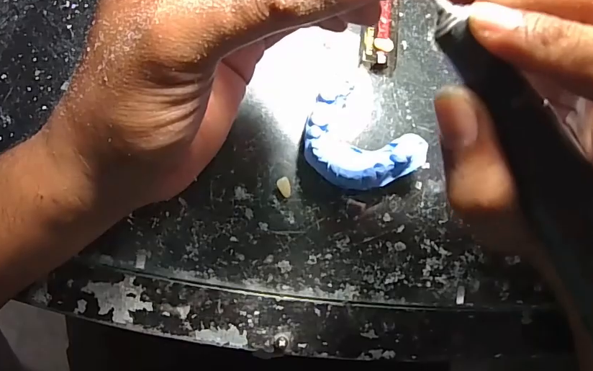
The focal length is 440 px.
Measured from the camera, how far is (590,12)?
0.095 metres

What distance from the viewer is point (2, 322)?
89.7 centimetres

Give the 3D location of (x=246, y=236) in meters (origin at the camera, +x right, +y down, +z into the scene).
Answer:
(-0.026, 0.027, 0.232)

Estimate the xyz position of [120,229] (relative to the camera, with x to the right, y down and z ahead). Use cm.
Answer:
(-9.4, 2.5, 22.4)

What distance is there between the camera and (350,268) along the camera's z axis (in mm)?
237

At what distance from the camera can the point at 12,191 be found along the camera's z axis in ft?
0.459

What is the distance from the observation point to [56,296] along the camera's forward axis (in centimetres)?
21.6

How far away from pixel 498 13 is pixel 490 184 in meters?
0.045

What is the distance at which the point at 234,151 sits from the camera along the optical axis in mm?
237

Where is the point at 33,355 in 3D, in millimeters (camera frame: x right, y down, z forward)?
(-634, 427, 882)

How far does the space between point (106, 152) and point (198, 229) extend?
102 millimetres

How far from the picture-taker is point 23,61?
228 mm

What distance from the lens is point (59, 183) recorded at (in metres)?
0.141

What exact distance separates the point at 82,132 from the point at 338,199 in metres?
0.144

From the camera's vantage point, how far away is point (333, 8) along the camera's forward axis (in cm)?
12.2
